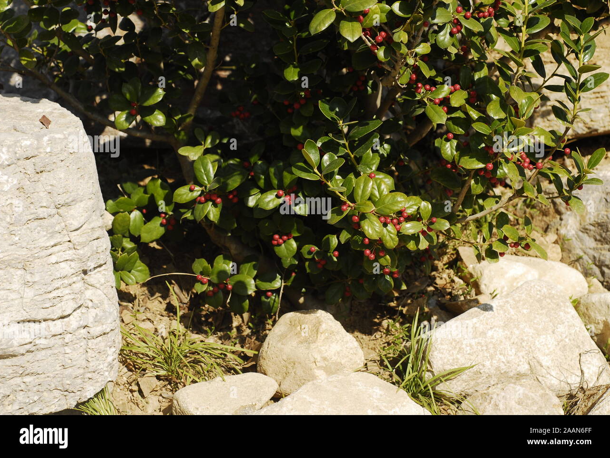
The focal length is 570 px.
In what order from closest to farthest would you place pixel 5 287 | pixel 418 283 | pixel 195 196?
pixel 5 287 < pixel 195 196 < pixel 418 283

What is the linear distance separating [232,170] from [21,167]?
1093 mm

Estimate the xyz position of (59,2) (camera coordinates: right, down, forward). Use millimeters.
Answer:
(-1263, -1165, 2958)

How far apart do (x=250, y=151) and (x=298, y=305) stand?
1.00 metres

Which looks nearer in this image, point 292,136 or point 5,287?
point 5,287

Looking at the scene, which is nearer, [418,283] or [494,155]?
[494,155]

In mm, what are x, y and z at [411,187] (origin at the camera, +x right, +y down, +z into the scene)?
(646, -252, 3464)

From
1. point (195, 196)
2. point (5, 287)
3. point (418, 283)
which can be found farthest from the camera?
point (418, 283)

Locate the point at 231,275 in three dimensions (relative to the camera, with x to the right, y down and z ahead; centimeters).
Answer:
(-42, 27, 331)

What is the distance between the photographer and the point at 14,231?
2.38 meters

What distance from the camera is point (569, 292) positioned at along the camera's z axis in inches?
145

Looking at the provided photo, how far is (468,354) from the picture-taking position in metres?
3.03

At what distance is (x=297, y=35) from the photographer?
2.77 m

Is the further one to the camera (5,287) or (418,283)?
(418,283)

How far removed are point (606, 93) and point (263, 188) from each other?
2.75 metres

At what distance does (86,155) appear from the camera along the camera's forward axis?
100 inches

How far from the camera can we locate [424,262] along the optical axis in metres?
3.56

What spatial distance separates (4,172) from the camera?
2.33 meters

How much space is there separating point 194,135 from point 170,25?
2.09 ft

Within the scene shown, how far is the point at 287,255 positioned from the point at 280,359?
1.80ft

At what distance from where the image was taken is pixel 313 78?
2982 mm

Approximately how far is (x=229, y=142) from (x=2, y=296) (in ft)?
5.22

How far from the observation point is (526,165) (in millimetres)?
2728
